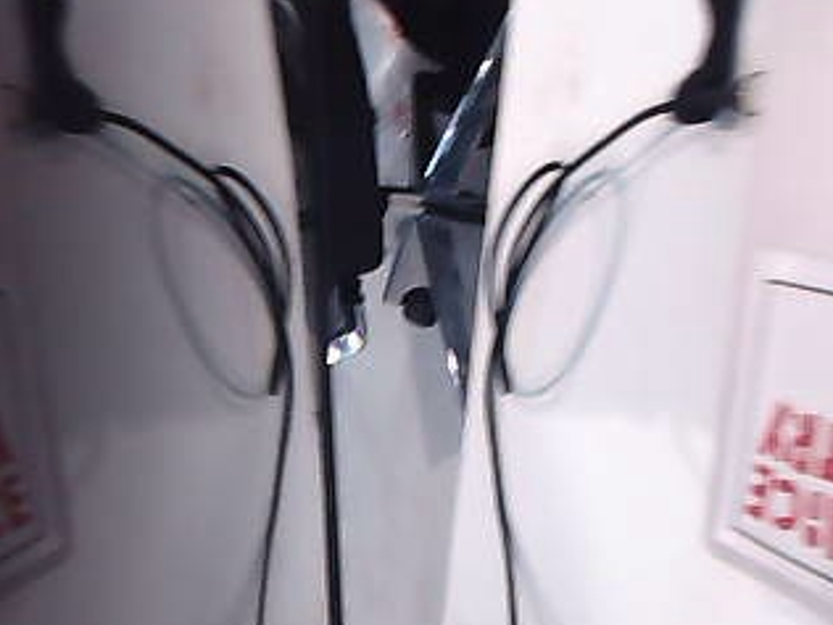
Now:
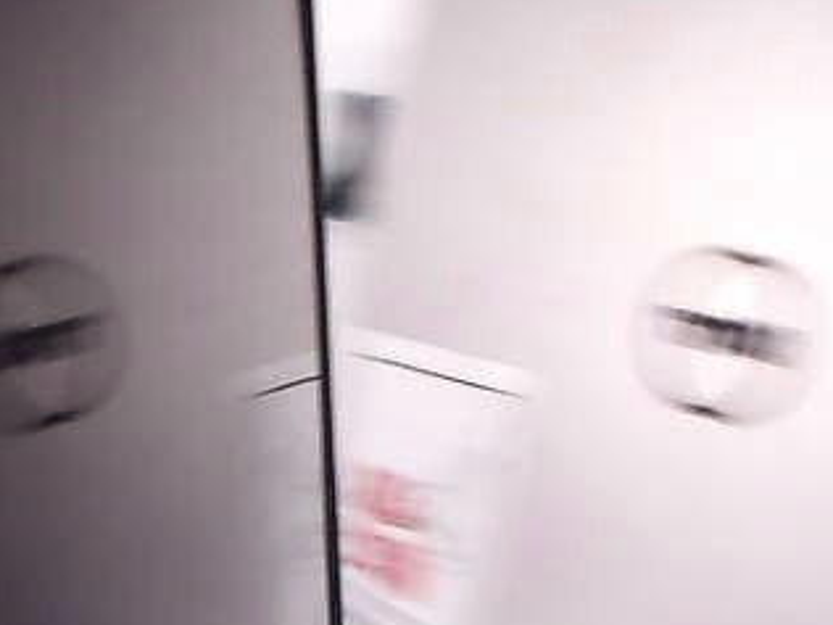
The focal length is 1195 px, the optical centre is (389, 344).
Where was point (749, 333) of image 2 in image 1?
out of view
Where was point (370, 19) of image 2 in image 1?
out of view
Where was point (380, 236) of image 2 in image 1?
[739, 139]
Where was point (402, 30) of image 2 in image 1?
out of view
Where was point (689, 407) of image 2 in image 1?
out of view
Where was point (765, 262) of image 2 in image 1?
out of view
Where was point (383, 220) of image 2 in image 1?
[742, 120]
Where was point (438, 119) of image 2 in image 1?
out of view
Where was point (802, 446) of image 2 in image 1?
out of view
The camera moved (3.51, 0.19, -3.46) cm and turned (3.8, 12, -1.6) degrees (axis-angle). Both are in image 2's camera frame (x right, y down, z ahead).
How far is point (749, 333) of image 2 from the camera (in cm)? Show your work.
Match in image 1: out of view, so can't triangulate
Depth by eye ≈ 27.8 cm
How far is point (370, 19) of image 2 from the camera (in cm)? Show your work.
Match in image 1: out of view, so can't triangulate
Depth by eye ≈ 47.7 cm
